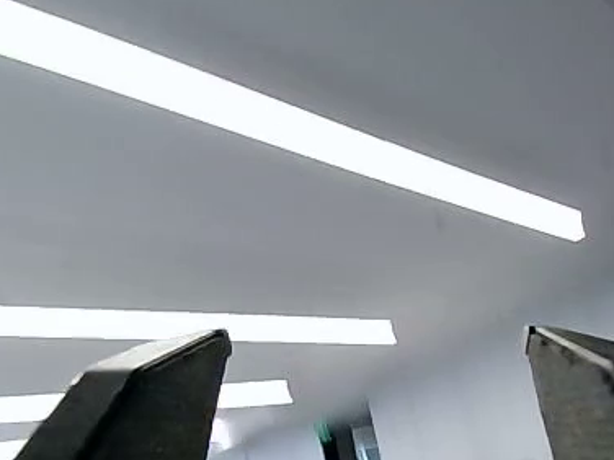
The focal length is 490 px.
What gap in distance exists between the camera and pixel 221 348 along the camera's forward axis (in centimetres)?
9.8

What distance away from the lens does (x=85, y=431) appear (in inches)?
2.42

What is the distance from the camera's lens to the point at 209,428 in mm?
89

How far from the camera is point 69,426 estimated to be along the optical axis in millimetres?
63

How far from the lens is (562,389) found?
0.07 m

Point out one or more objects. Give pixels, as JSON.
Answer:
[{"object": "ceiling lights", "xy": [271, 132]}]
